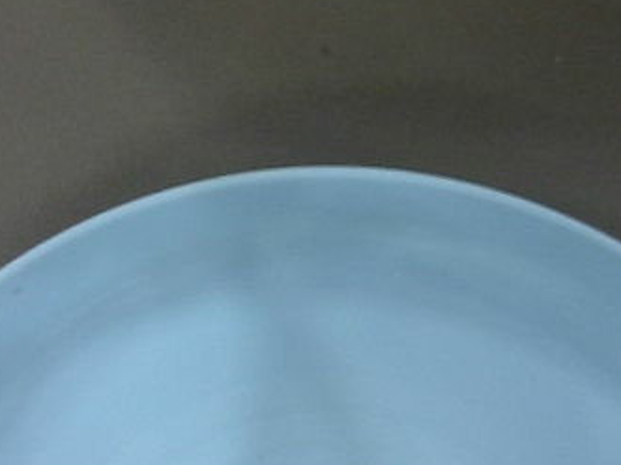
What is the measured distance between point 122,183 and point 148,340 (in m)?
0.029

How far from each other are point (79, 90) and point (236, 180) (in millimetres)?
42

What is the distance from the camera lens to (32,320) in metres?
0.147

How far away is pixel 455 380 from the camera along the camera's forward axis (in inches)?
6.18

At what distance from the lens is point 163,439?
0.519 feet

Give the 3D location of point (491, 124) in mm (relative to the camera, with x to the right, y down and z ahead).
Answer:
(33, -20, 159)

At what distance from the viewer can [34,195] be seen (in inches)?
6.38

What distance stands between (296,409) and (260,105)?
2.21 inches

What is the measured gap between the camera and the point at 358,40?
0.524ft

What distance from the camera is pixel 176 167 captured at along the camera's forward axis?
16.1 centimetres

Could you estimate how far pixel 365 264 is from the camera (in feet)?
0.504

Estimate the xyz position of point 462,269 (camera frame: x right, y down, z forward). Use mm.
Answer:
(27, 7, 152)

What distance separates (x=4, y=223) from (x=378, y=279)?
0.230ft

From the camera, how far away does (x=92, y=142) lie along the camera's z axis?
16.2 centimetres

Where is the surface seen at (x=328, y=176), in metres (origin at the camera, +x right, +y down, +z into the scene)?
(0.003, -0.009, 0.140)

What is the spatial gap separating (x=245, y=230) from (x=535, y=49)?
63mm

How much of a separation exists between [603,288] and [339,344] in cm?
4.7

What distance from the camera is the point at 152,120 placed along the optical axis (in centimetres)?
16.1
